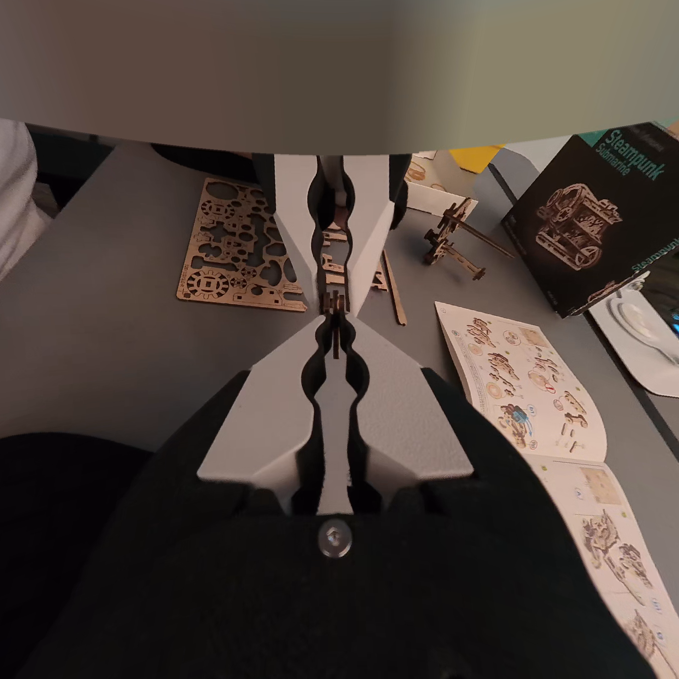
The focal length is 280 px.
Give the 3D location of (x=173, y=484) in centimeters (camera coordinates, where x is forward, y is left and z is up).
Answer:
(6.2, 3.7, -3.2)

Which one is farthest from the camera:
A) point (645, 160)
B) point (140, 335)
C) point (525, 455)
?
point (645, 160)

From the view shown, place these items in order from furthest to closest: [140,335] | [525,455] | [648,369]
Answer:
[648,369] > [525,455] > [140,335]

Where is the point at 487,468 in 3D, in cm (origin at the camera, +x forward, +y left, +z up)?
(6.5, -3.4, -3.0)

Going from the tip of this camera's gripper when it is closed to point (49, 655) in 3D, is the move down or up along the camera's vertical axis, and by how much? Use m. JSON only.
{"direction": "down", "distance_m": 0.059}

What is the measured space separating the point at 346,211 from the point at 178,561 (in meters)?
0.22

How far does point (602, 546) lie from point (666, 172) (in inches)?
13.39

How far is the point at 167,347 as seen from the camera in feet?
0.63

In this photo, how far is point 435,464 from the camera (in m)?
0.07

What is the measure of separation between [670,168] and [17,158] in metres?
0.55

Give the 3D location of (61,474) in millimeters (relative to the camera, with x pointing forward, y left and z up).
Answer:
(127, 124, -60)

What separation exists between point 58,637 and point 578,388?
35.7cm

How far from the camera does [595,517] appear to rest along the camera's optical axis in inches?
8.55

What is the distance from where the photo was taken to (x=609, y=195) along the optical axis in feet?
1.04

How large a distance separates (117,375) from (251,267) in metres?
0.13

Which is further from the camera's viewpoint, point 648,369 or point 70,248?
point 648,369

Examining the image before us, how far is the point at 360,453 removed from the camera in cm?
7.1

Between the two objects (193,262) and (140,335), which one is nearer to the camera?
(140,335)

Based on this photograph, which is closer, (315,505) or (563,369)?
(315,505)

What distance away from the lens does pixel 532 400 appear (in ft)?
0.81

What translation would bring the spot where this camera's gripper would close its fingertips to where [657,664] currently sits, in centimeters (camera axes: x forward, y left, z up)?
(2.2, -19.7, -21.3)

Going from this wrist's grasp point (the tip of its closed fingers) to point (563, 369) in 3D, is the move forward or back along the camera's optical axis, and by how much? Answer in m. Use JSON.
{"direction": "forward", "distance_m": 0.137}

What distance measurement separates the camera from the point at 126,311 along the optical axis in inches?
7.76

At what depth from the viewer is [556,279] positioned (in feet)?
1.21

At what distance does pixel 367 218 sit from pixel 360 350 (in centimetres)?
8.1

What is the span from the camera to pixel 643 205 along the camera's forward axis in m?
0.29

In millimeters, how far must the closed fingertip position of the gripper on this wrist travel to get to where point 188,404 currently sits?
109
